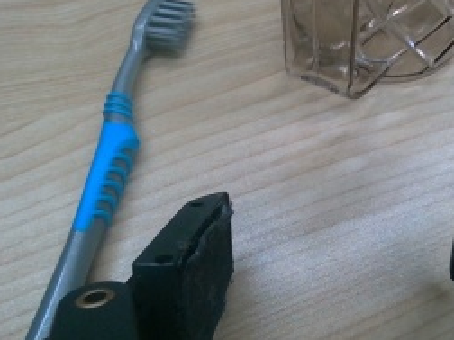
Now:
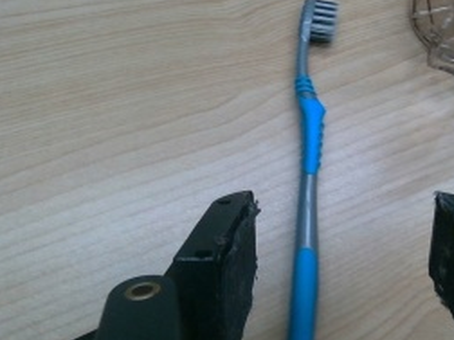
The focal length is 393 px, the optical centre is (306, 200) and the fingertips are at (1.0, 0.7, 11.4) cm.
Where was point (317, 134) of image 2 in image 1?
[106, 171]
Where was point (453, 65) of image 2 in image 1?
[326, 77]
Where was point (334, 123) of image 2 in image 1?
[159, 155]
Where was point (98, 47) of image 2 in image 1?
out of view
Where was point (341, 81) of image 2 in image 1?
[184, 100]
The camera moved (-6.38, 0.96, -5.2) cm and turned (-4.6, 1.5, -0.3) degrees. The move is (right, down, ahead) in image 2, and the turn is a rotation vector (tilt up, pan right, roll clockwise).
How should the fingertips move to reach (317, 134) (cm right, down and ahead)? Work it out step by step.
Same point in image 1: (106, 171)
Lens distortion: small
Without the rotation = (106, 171) rotated by (4.6, -1.5, 0.3) degrees = (91, 137)
Shift in x = 91 - 317 = -226 px
Pixels from centre = 91 - 306 = -215 px
Depth = (focal length * move right - pixels from centre * move ahead) / shift = (393 * (-6.38) - (-215) * (-5.2)) / (-226) = (-2507.34 - 1118) / (-226) = -3625.34 / (-226) = 16.0 cm
Right of the camera = (x - centre x) * depth / focal length = (317 - 306) * 16.0 / 393 = 0.4 cm
Down from the camera = (y - centre y) * depth / focal length = (134 - 200) * 16.0 / 393 = -2.7 cm
Offset = (right, down, depth) - fingertips = (0.4, -2.7, 16.0) - (1.0, 0.7, 11.4) = (-0.6, -3.4, 4.6) cm
Is that point where the fingertips would close? no
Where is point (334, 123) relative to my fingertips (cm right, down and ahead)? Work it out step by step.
Same point in image 1: (159, 155)
Lens distortion: small
Without the rotation = (159, 155) rotated by (4.6, -1.5, 0.3) degrees = (146, 121)
Shift in x = 146 - 334 = -188 px
Pixels from centre = 146 - 306 = -160 px
Depth = (focal length * move right - pixels from centre * move ahead) / shift = (393 * (-6.38) - (-160) * (-5.2)) / (-188) = (-2507.34 - 832) / (-188) = -3339.34 / (-188) = 17.8 cm
Right of the camera = (x - centre x) * depth / focal length = (334 - 306) * 17.8 / 393 = 1.3 cm
Down from the camera = (y - centre y) * depth / focal length = (123 - 200) * 17.8 / 393 = -3.5 cm
Offset = (right, down, depth) - fingertips = (1.3, -3.5, 17.8) - (1.0, 0.7, 11.4) = (0.3, -4.2, 6.4) cm
Is that point where the fingertips would close? no
